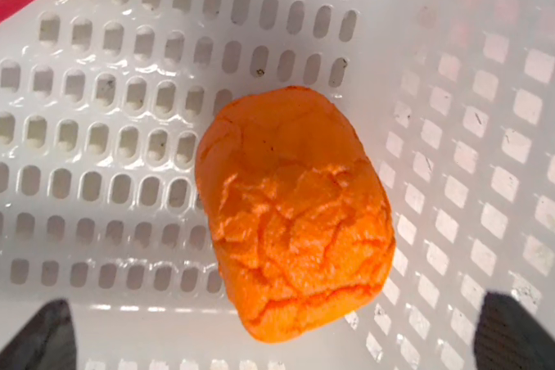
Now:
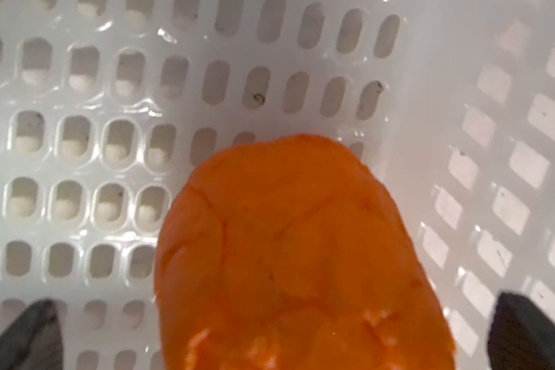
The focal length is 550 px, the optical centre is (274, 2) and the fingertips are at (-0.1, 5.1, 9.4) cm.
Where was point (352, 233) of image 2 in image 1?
[321, 130]
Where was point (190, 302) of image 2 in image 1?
[223, 164]
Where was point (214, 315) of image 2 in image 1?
[237, 168]
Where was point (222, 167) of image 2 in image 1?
[238, 103]
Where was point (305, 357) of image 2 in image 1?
[292, 189]
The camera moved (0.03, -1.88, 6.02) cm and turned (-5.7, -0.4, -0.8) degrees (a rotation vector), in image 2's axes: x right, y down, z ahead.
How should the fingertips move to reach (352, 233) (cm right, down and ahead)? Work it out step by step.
In image 1: (321, 130)
Lens distortion: small
Without the rotation = (321, 130) rotated by (5.7, 0.4, 0.8) degrees = (323, 74)
Shift in y = 74 − 233 = -159 px
Pixels from centre = 74 − 2 = 72 px
Depth = (focal length × move down − pixels from centre × move ahead) / shift = (550 × (-1.88) − 72 × 6.02) / (-159) = (-1034 − 433.44) / (-159) = -1467.44 / (-159) = 9.2 cm
Right of the camera ≈ 1.3 cm
Down from the camera ≈ 3.6 cm
Offset = (right, down, depth) − fingertips = (1.3, 3.6, 9.2) − (-0.1, 5.1, 9.4) = (1.4, -1.5, -0.2) cm
Is that point where the fingertips would close? maybe
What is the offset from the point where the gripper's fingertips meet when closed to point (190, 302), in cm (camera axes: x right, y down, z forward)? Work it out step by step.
In image 1: (223, 164)
Lens distortion: small
Without the rotation = (223, 164) rotated by (5.7, 0.4, 0.8) degrees = (226, 105)
Shift in y = 105 − 302 = -197 px
Pixels from centre = 105 − 2 = 103 px
Depth = (focal length × move down − pixels from centre × move ahead) / shift = (550 × (-1.88) − 103 × 6.02) / (-197) = (-1034 − 620.06) / (-197) = -1654.06 / (-197) = 8.4 cm
Right of the camera ≈ -1.3 cm
Down from the camera ≈ 4.2 cm
Offset = (right, down, depth) − fingertips = (-1.3, 4.2, 8.4) − (-0.1, 5.1, 9.4) = (-1.2, -0.9, -1.0) cm
Is that point where the fingertips would close? maybe
